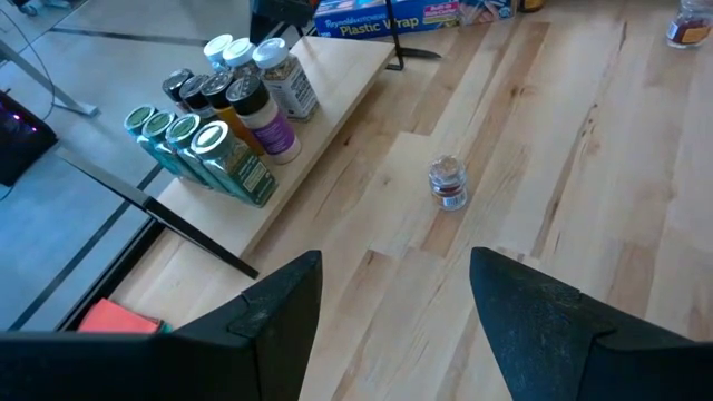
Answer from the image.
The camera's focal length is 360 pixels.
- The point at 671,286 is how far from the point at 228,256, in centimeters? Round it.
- About 43 centimeters.
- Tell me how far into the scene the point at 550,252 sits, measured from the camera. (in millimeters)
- About 360 millimeters.
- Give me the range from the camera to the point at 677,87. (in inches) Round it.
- About 17 inches.
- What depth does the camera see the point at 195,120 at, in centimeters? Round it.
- About 40 centimeters.
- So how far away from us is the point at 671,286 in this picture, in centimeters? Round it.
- About 31 centimeters.
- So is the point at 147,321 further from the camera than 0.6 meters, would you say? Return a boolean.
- False
